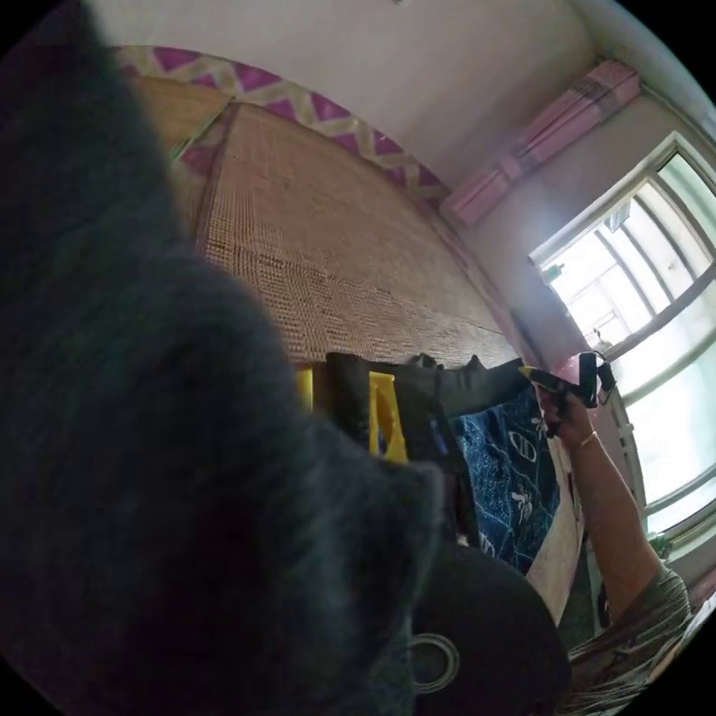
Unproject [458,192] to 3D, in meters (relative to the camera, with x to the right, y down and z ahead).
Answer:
(0.846, -1.378, 1.785)

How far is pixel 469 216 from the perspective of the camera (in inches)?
68.28

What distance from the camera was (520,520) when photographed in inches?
12.36

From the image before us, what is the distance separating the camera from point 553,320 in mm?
1462

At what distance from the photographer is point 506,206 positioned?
5.327 feet

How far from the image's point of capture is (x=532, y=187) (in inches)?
56.86

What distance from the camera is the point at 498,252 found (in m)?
1.720

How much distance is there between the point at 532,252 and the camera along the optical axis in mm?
1542

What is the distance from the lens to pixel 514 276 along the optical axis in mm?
1646

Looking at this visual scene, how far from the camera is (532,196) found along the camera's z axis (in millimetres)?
1471
